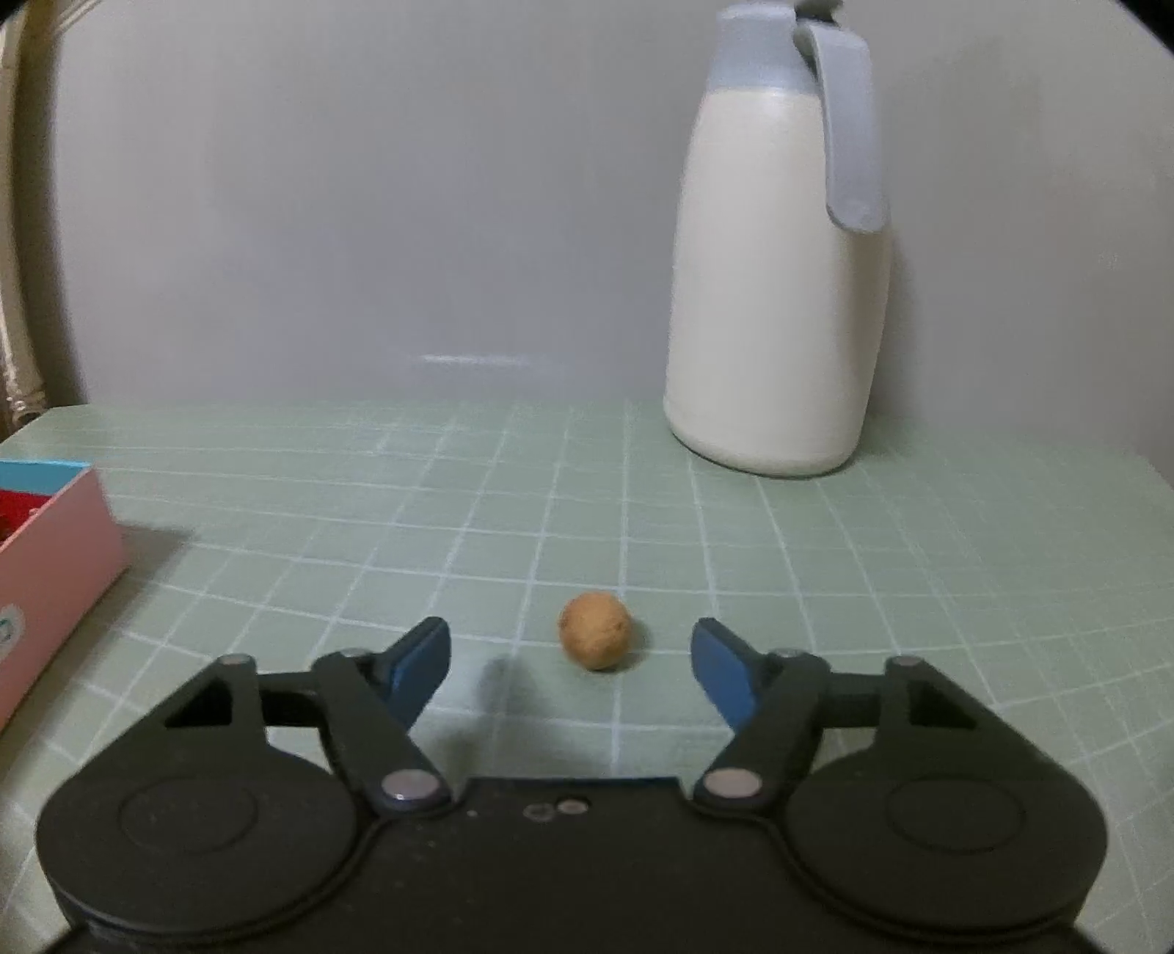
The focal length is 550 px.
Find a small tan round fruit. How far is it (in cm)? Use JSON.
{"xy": [593, 624], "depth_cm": 17.4}
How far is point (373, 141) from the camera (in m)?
0.346
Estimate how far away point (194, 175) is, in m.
0.361
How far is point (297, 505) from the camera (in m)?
0.272
